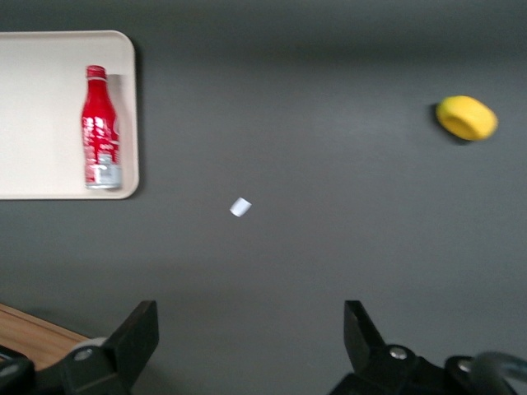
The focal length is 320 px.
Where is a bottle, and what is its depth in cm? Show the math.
Location: (100, 118)
Endpoints: (96, 65), (103, 188)
Span in pixels = √((103 - 96)² + (188 - 65)²) = 123 px
Actual span ≈ 19.3 cm
Distance from the camera = focal length · actual span / span in pixels = 320 · 19.3 / 123 = 50.2 cm
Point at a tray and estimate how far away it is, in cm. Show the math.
Location: (43, 63)
Endpoints: (69, 31), (69, 198)
Span in pixels = 198 - 31 = 167 px
Actual span ≈ 27.6 cm
Distance from the camera = focal length · actual span / span in pixels = 320 · 27.6 / 167 = 52.9 cm
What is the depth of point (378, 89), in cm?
50.9
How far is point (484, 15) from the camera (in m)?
0.499
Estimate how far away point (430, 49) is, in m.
0.504
